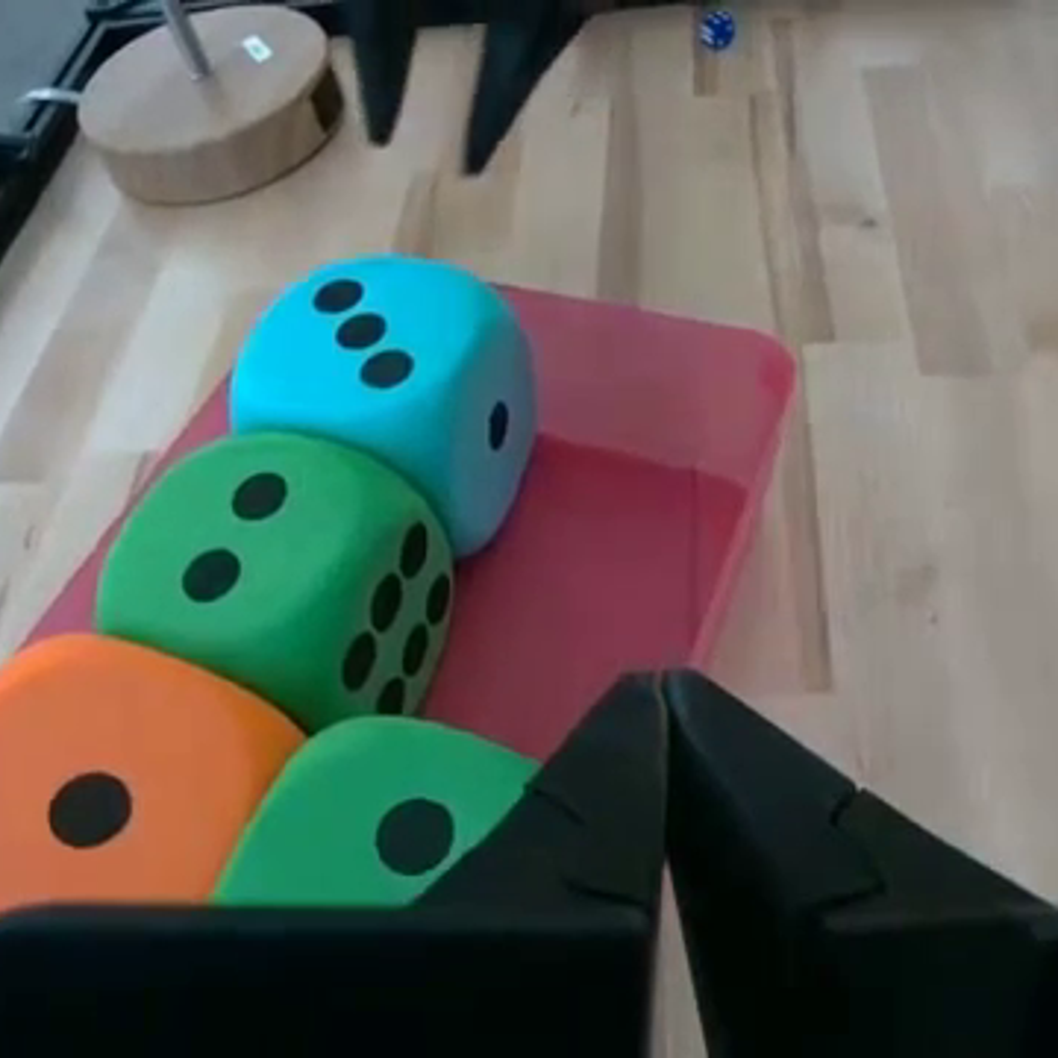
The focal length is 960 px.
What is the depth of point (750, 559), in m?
0.34
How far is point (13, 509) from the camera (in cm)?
39.4
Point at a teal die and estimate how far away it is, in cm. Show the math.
Pixel: (386, 362)
Edges: (272, 307), (529, 449)
Size in the image = sqrt((529 - 272)^2 + (449 - 307)^2) = 294 px
True size: about 10.0 cm
Depth = focal length * true size / size in the image = 960 * 10.0 / 294 = 32.7 cm
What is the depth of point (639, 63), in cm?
52.2
